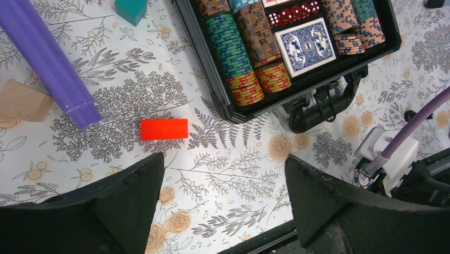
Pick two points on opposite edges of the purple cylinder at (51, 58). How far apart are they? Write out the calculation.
Real size ≈ 3.2 cm
Opposite edges: (34, 71), (62, 51)
Apparent size = √((62 − 34)² + (71 − 51)²) = 34 px
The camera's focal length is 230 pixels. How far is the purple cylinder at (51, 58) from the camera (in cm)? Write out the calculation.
Distance from the camera = focal length × real size / apparent size = 230 × 3.2 / 34 = 21.6 cm
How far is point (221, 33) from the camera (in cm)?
26.2
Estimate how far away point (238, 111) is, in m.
0.272
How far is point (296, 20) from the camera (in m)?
0.324
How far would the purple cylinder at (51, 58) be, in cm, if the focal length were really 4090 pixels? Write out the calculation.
Distance from the camera = focal length × real size / apparent size = 4090 × 3.2 / 34 = 384.9 cm
